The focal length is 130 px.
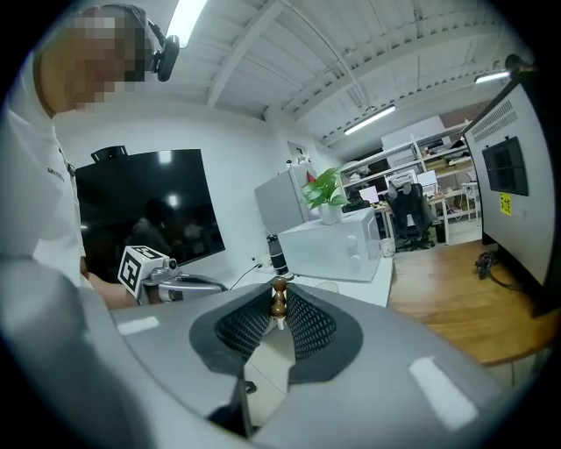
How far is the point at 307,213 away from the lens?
111.5cm

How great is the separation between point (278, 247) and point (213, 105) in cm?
192.5

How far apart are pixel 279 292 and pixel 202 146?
1.549 meters

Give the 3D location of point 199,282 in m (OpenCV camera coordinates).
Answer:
(-0.156, 0.117, 0.215)

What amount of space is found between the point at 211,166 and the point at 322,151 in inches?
110.85

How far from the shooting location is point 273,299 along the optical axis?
10.1 centimetres

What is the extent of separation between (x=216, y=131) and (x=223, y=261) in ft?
4.688

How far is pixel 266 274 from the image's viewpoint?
0.854 m

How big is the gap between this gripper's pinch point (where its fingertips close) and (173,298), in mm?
184

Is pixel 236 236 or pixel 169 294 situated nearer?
pixel 169 294

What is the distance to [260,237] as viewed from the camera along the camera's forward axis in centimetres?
141.7

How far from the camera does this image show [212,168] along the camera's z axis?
1178 millimetres

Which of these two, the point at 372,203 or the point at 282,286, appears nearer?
the point at 282,286

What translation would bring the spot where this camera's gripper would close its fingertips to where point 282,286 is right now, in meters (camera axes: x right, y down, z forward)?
(0.008, 0.001, -0.003)

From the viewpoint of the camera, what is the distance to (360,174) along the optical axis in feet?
10.873

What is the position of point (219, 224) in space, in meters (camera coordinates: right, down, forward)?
(-0.567, 0.025, 1.147)

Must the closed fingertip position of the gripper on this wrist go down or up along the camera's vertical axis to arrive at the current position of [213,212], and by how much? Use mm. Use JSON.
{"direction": "up", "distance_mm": 108}

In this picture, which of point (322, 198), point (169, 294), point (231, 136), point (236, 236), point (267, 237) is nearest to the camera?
point (169, 294)

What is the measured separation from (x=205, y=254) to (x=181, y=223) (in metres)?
0.229

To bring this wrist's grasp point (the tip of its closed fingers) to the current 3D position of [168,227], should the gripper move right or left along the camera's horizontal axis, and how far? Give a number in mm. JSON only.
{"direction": "left", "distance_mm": 604}

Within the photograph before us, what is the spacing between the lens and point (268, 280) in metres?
0.754

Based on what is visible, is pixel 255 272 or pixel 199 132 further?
pixel 199 132

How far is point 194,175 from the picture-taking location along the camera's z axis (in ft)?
2.373

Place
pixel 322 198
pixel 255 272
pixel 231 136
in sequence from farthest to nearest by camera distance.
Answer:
pixel 231 136 > pixel 255 272 > pixel 322 198

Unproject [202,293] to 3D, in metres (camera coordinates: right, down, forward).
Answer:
(-0.124, 0.114, 0.176)

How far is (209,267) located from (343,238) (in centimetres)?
105.2

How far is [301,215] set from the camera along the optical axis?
1107mm
